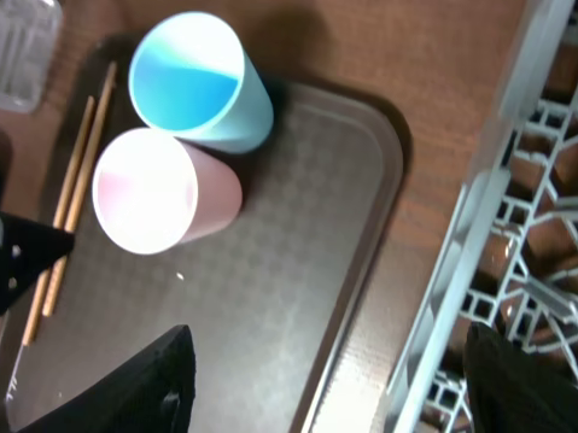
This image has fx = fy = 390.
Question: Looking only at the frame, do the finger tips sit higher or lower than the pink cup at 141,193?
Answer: Lower.

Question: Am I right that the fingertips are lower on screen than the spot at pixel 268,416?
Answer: No.

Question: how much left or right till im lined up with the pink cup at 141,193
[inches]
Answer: Left: 4.9in.

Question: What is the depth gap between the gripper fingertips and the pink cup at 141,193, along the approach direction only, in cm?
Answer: ~16.4cm.

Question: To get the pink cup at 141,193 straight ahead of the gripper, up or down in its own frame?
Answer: Down.

